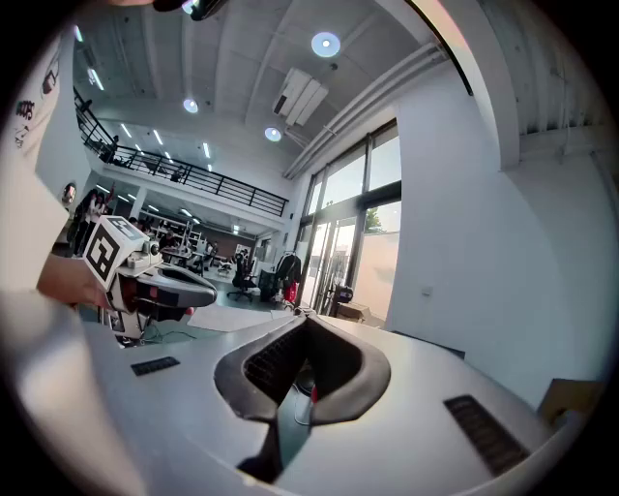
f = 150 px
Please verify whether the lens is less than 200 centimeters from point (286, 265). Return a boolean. False
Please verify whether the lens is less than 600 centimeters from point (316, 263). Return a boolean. True
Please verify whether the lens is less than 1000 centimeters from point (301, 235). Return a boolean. True
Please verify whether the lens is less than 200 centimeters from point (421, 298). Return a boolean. True
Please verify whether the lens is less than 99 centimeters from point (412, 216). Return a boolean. False
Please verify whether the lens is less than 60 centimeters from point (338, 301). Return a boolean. False
